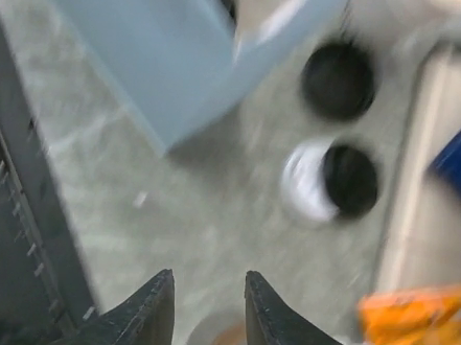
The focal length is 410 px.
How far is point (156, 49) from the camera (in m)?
0.261
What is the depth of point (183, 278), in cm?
43.7
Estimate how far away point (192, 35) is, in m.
0.203
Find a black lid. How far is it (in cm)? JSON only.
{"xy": [349, 171], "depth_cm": 44.7}
